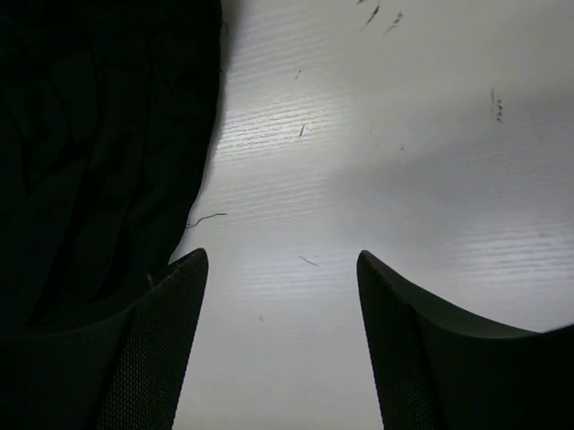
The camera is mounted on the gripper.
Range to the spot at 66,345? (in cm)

5.9 centimetres

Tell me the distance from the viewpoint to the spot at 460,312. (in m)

0.084 metres

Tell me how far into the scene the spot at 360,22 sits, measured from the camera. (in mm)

208 millimetres

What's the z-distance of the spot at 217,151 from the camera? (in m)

0.261 metres

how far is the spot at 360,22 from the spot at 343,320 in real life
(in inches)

8.2 inches

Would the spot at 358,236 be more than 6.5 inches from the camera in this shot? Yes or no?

yes

